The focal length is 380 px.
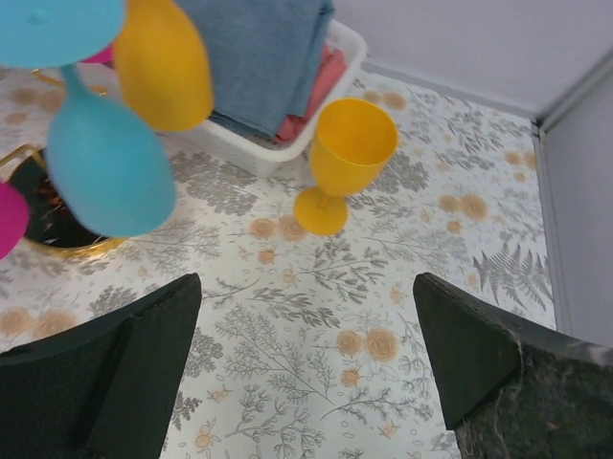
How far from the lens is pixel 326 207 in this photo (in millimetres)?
505

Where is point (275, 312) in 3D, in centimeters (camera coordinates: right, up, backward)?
(-4.0, -9.2, -44.0)

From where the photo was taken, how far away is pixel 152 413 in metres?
0.103

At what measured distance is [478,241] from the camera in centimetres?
54.0

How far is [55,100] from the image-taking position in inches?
19.85

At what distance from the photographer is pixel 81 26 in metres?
0.173

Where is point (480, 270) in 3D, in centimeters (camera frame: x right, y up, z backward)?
(23.7, -5.1, -52.0)

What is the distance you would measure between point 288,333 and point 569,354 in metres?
0.383

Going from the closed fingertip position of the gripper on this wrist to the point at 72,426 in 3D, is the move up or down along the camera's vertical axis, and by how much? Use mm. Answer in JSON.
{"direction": "down", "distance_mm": 18}

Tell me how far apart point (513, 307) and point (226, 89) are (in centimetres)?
48.4

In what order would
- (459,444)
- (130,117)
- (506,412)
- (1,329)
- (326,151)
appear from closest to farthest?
1. (506,412)
2. (459,444)
3. (130,117)
4. (326,151)
5. (1,329)

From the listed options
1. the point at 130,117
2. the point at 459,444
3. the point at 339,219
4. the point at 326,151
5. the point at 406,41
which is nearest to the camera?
the point at 459,444

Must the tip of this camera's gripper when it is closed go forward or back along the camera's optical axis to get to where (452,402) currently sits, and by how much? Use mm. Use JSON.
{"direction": "back", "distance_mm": 38}

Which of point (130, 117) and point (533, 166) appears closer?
point (130, 117)

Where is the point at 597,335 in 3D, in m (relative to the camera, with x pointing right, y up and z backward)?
(0.384, -0.136, -0.495)

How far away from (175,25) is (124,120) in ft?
0.331

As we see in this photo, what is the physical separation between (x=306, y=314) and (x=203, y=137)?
26.5 cm

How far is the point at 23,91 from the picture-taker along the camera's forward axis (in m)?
0.501

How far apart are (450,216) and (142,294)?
1.398ft

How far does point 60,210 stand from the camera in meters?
0.421

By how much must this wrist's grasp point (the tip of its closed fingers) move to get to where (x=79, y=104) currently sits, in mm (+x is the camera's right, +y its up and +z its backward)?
(-137, 96, -71)

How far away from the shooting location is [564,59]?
60.8 centimetres

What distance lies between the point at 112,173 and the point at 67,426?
210 mm

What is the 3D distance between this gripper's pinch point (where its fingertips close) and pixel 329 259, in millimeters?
334

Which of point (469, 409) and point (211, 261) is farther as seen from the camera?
point (211, 261)

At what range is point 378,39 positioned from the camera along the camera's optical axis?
631 mm

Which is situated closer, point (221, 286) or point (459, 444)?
point (459, 444)
